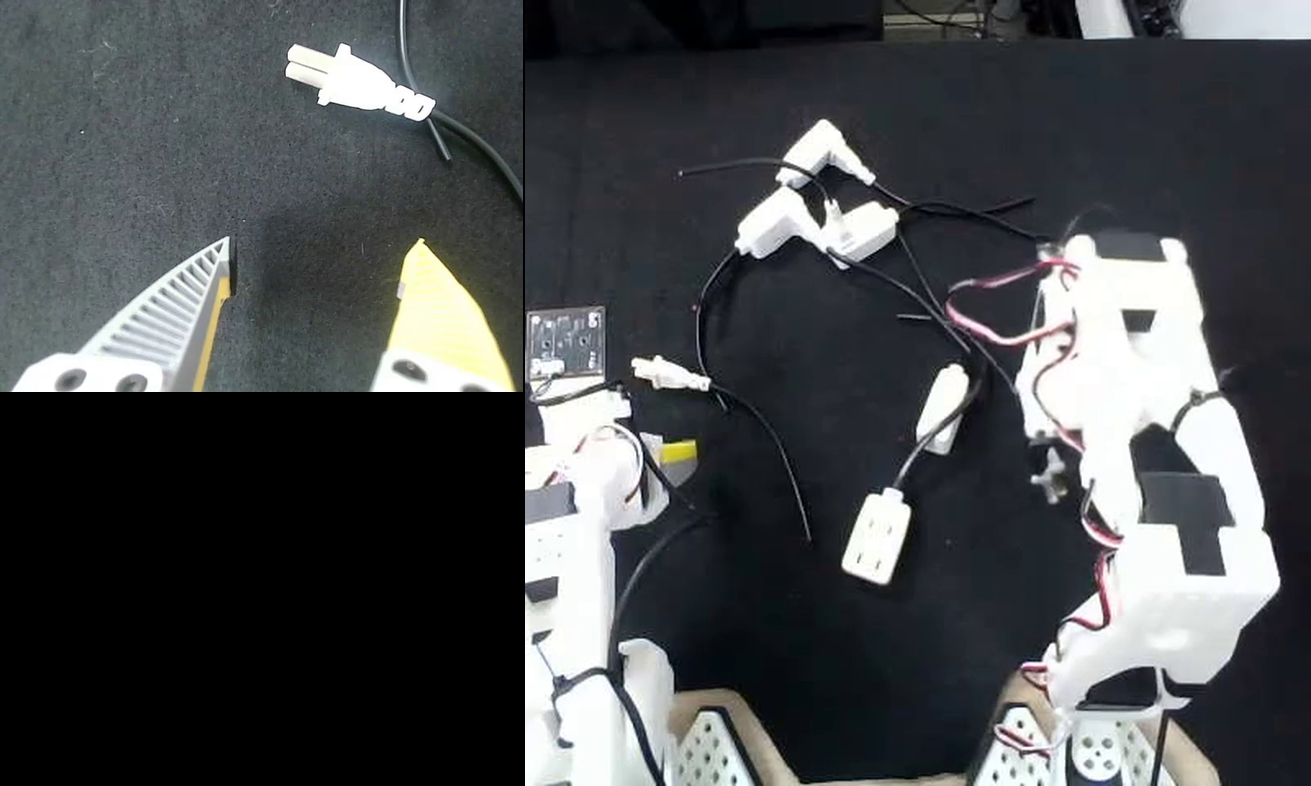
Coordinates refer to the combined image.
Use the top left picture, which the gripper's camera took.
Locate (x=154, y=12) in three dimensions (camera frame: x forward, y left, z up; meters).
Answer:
(0.153, 0.040, 0.073)

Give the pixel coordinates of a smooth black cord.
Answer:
(486,147)

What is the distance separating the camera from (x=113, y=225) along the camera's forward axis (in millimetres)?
150

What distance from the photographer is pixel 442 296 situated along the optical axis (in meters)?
0.098

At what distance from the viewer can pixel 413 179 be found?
14.2 cm

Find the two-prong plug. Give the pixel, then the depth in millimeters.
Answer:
(363,82), 130 millimeters

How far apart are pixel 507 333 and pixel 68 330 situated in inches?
6.64

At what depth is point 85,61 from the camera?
0.154 m

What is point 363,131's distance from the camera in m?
0.144

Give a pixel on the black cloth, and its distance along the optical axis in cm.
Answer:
(123, 123), 15.2 cm

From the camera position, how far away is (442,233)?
140 mm

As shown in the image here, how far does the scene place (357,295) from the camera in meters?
0.142

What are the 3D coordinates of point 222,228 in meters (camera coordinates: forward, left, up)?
(0.147, 0.012, -0.015)

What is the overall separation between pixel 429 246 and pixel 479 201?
0.025 metres

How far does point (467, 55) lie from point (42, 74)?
170 mm

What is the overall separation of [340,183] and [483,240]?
5.7 centimetres

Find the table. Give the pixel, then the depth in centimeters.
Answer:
[115,139], 15.2 centimeters

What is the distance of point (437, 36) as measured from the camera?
0.144 meters
